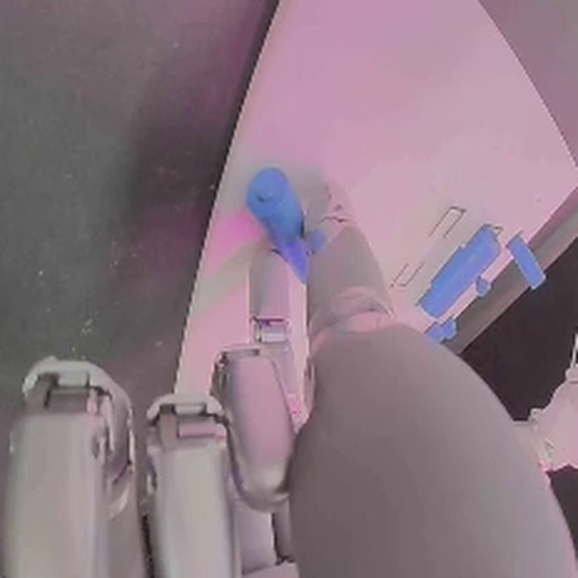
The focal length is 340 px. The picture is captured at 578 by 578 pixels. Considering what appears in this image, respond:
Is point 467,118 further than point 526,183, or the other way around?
point 526,183

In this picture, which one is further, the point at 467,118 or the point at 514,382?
the point at 514,382

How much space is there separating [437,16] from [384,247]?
0.325 ft

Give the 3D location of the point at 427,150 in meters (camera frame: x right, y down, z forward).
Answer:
(0.058, -0.050, 0.136)

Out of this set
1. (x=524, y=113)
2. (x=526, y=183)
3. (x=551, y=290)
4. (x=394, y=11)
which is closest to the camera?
(x=394, y=11)

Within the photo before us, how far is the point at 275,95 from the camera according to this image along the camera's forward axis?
0.298 ft

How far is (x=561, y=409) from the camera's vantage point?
302 millimetres

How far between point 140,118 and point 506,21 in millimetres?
130

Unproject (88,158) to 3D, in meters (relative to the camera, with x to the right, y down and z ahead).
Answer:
(-0.051, -0.028, 0.078)

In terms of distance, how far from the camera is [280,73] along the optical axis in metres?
0.087

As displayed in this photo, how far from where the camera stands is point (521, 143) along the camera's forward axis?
169 millimetres

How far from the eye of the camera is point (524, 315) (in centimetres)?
67.6

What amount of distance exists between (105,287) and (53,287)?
0.060ft

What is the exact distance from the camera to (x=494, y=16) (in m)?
0.097

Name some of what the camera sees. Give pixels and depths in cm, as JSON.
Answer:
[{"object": "board", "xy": [419, 63], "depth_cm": 10.2}]

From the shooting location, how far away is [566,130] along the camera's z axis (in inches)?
7.31

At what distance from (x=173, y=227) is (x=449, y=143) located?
119mm

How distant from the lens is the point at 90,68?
0.212 ft
